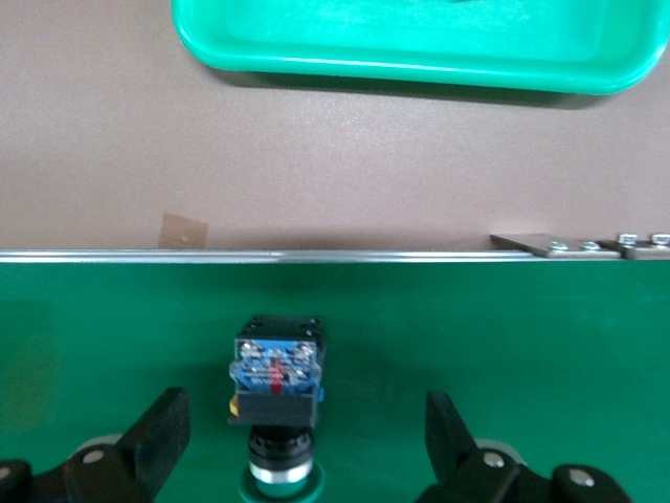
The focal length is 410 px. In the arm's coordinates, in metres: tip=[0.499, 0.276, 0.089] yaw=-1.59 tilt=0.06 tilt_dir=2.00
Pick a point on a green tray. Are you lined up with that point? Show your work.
Green tray: pixel (566, 46)
Spot straight below the gripper: (310, 400)
Error right in the picture ≈ 0.137 m
Error up in the picture ≈ 0.164 m
Picture right, in the arm's axes = (cos(yaw), sin(yaw)) = (cos(-1.59), sin(-1.59)) = (-0.019, -1.000)
Picture up, in the arm's axes = (-sin(yaw), cos(yaw)) = (1.000, -0.019)
Move = error right × picture right + error up × picture up = 0.137 × (-0.019, -1.000) + 0.164 × (1.000, -0.019) = (0.161, -0.140) m
New position = tip + move = (0.499, 0.276) + (0.161, -0.140) = (0.660, 0.136) m
Distance to move = √(0.161² + (-0.140)²) = 0.213 m
Lined up (within 0.02 m)? 0.213 ≥ 0.02, so no
